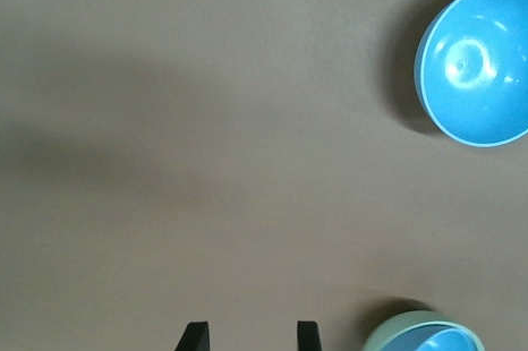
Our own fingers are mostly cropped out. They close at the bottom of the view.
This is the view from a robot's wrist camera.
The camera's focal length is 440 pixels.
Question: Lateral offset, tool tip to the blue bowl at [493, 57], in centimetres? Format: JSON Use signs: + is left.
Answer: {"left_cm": -20.2}

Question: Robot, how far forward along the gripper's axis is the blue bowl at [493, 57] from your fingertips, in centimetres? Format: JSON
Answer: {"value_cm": 24.5}

